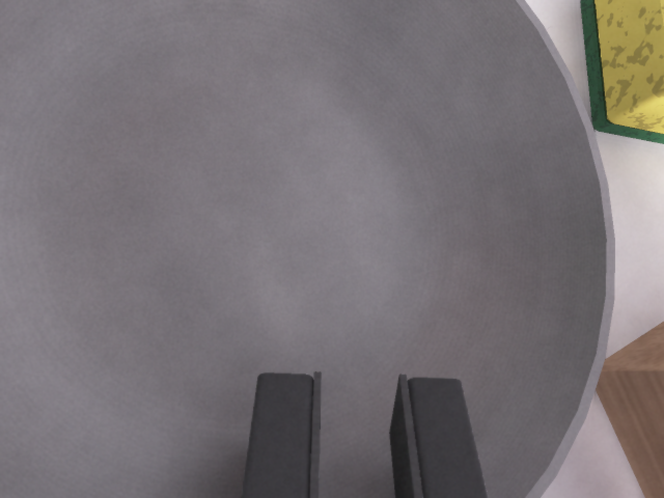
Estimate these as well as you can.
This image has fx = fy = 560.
Which is further into the scene, the bowl near [289, 237] or point [6, 232]? Answer: the bowl near [289, 237]
Please identify which of point [583, 356] and point [625, 58] is nearest the camera. Answer: point [583, 356]
Between point [6, 232] and the bowl near [289, 237], what's the distance? Answer in cm. Answer: roughly 6.7 centimetres
How far back from the lens is point [358, 444]? Answer in cm. Answer: roughly 14.0 centimetres
Looking at this photo, what's the depth of point [432, 240]? Answer in cm. Answer: roughly 16.6 centimetres
